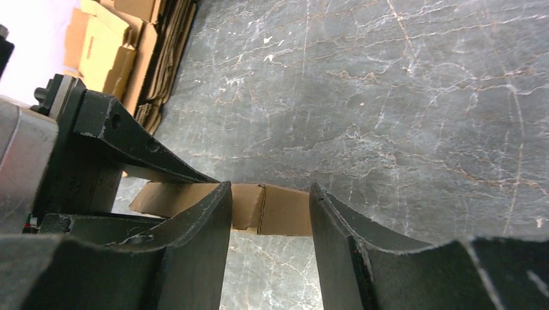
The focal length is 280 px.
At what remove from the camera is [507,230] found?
14.2 centimetres

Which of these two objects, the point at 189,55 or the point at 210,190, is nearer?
the point at 210,190

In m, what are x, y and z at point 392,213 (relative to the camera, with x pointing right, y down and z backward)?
(0.077, 0.037, -0.179)

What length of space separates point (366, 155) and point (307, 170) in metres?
0.049

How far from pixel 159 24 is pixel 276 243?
0.376 m

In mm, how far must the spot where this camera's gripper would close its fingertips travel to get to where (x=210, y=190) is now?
44

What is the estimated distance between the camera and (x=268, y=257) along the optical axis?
23.3cm

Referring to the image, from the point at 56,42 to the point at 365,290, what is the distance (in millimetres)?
801

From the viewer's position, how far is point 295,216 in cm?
16.1

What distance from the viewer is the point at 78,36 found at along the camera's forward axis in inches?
23.69

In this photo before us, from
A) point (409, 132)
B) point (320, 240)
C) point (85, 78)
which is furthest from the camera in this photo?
point (85, 78)

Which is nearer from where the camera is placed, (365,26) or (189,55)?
(365,26)

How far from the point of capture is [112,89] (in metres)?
0.430

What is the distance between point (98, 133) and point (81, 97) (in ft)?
0.059

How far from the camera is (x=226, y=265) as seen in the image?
0.262 metres

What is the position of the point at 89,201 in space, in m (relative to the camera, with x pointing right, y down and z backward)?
(-0.100, 0.025, -0.151)

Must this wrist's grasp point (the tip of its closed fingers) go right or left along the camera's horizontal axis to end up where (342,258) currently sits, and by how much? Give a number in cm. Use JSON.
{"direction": "right", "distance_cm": 2.2}

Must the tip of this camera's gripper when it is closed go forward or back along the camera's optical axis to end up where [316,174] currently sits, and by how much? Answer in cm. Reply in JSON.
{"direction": "forward", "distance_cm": 7.2}

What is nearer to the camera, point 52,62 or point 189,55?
point 189,55

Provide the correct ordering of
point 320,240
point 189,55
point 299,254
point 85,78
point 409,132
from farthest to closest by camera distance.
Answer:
point 85,78, point 189,55, point 299,254, point 409,132, point 320,240

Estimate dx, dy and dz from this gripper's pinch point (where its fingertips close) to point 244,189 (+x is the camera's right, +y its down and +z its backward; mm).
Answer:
(-14, 2, -3)

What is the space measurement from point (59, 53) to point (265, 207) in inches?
28.56

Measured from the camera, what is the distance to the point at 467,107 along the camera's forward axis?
0.544 feet

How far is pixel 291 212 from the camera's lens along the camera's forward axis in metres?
0.159

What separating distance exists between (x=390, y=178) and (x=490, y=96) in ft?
0.239

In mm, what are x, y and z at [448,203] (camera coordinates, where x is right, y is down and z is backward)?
(102, 28, -161)

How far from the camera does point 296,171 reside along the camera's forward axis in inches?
9.26
